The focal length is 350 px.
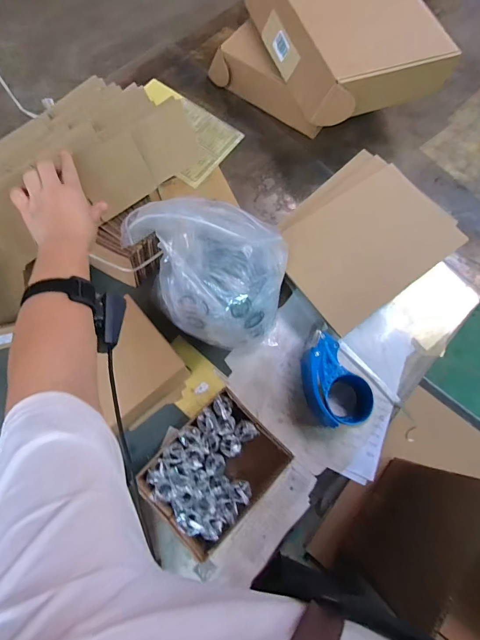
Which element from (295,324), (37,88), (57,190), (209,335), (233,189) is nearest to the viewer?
(57,190)

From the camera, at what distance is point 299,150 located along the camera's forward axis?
2.488 feet

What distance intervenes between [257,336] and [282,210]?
28.7cm

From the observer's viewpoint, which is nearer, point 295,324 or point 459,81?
point 295,324

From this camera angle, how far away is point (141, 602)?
0.648ft

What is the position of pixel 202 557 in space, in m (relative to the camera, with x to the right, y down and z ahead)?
(-0.049, 0.308, 0.451)

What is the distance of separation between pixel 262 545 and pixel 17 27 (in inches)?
104.80

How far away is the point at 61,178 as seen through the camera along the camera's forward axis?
0.452m

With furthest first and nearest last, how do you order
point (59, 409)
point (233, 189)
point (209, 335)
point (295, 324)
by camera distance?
point (233, 189), point (295, 324), point (209, 335), point (59, 409)

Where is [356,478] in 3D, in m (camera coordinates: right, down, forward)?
(0.189, 0.257, 0.562)

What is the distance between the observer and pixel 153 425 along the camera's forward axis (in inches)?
22.86

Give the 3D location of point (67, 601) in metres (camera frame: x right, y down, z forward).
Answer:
(-0.086, 0.140, 0.173)

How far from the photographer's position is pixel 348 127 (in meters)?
0.744

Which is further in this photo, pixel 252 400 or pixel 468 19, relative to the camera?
pixel 468 19

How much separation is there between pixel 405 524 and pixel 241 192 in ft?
2.361

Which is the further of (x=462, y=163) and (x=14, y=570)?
(x=462, y=163)

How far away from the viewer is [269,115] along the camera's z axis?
774mm

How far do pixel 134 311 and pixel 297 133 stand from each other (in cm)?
55.3

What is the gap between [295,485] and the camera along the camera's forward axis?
0.559 meters

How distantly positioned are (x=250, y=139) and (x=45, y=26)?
1983 mm

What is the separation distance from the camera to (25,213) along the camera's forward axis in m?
0.438

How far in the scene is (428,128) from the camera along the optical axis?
2.625 feet

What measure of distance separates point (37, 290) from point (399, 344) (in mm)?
573
